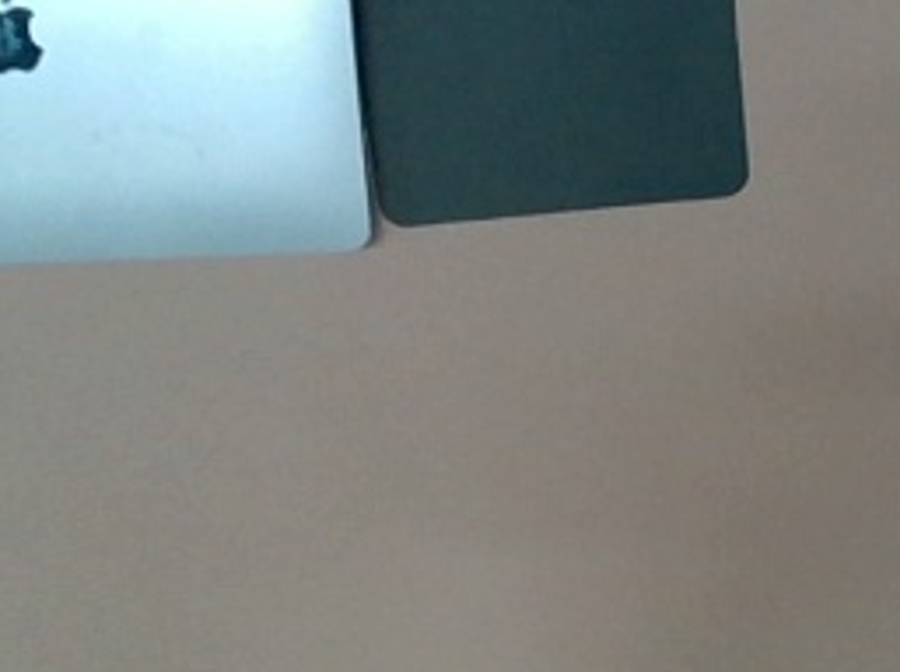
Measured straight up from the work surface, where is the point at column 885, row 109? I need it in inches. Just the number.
0.0

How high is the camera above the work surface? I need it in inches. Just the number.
23.2

